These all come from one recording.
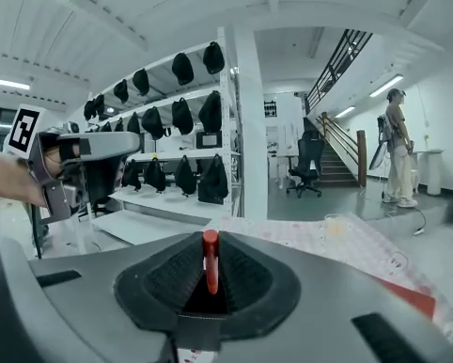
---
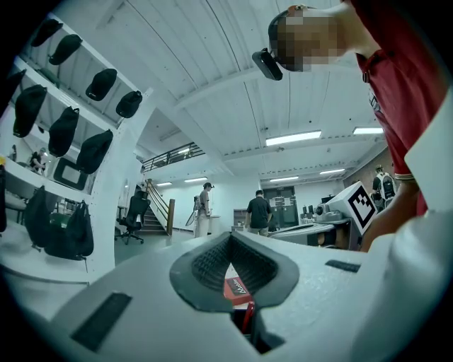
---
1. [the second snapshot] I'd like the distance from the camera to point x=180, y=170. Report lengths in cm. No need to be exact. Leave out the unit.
441
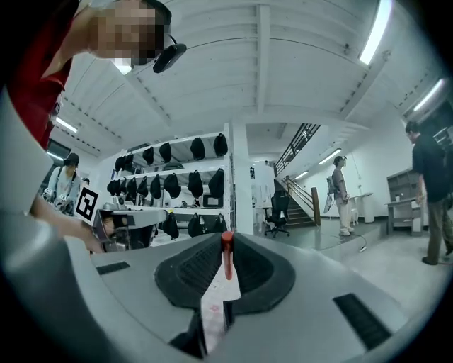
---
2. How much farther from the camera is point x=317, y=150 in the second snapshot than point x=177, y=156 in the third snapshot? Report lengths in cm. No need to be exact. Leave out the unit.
117
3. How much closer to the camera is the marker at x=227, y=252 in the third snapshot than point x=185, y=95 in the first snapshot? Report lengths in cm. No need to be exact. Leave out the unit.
79
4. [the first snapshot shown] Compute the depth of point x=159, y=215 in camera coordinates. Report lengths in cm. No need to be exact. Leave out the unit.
203
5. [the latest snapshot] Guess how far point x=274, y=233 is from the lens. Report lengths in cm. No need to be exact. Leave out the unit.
249
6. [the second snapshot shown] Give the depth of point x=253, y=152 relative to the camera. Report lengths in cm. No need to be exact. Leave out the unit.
304
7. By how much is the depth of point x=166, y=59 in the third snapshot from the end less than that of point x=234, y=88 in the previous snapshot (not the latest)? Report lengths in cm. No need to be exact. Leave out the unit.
58
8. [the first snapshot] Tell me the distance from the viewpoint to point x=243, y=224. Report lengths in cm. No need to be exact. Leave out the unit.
66
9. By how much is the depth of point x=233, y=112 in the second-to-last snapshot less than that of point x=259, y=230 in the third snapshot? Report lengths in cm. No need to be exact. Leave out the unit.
125
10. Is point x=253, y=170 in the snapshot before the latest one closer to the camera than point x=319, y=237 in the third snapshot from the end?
No
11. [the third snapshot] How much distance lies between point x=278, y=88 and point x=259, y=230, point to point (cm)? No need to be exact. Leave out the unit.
367
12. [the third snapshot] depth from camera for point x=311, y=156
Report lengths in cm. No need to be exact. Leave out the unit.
364
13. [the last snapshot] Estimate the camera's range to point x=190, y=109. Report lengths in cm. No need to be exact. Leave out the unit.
190
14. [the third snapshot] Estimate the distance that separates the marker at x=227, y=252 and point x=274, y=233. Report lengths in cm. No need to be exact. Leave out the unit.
298
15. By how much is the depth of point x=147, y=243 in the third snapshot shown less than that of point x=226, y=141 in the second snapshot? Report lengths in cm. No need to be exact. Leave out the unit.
259
